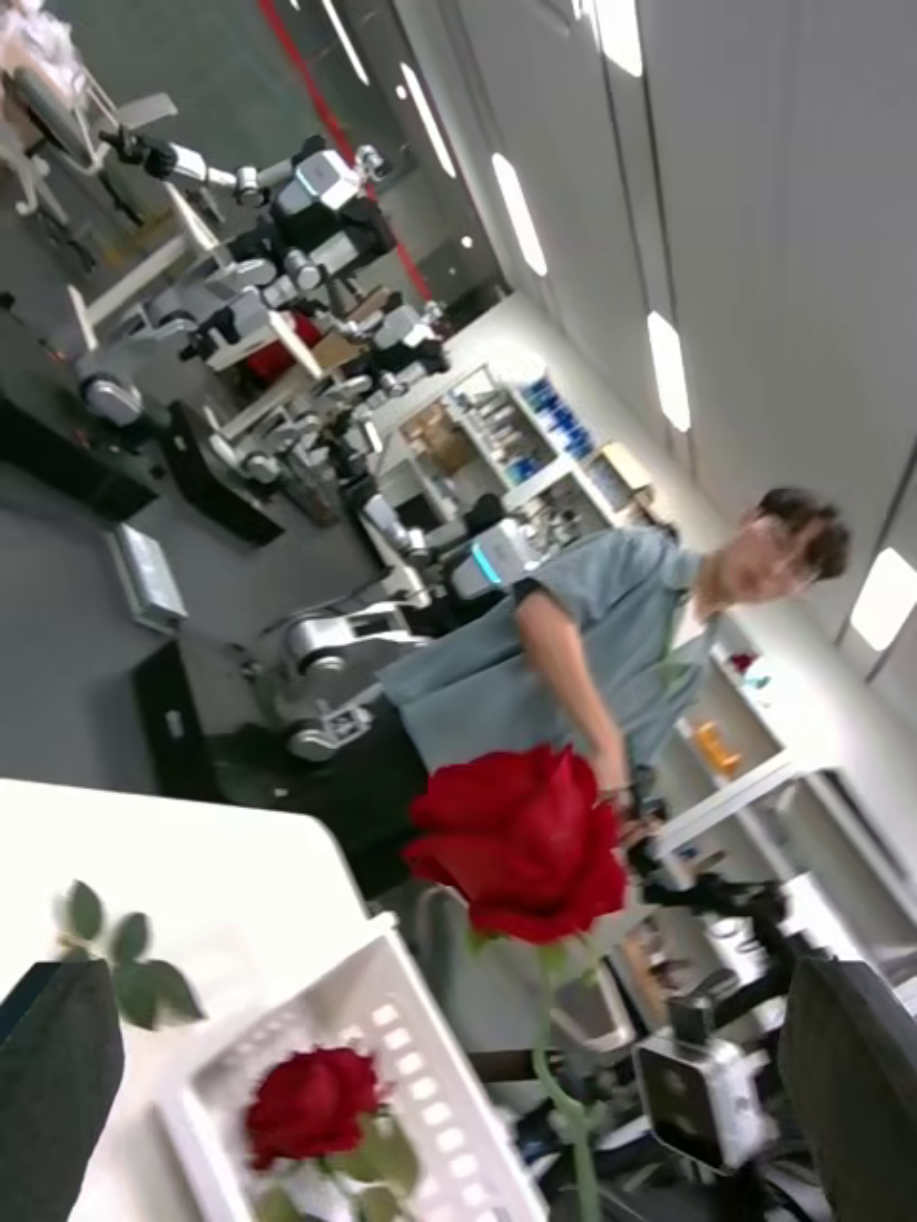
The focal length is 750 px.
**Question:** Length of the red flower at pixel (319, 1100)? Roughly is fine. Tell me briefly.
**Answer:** About 10 centimeters, I think.

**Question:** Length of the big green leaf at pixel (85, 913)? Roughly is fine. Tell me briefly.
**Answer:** About 4 centimeters, I think.

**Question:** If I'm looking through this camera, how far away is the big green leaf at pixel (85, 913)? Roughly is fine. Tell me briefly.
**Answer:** Looks like 57 centimeters.

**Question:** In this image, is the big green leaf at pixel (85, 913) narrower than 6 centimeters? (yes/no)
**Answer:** Yes.

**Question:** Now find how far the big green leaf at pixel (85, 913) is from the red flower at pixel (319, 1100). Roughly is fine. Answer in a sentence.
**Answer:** It comes to 23 centimeters.

